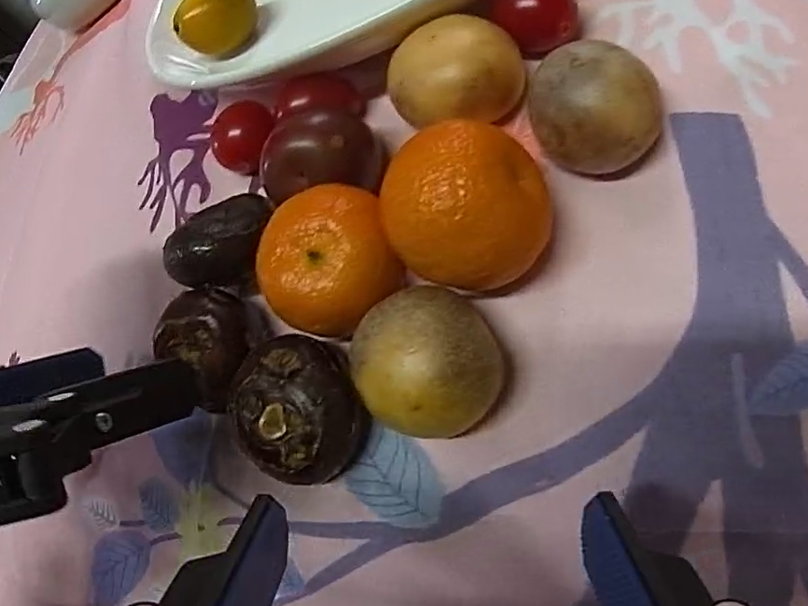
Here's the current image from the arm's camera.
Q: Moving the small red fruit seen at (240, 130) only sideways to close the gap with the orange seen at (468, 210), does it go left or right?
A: right
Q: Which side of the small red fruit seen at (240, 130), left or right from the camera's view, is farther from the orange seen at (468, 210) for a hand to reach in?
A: left
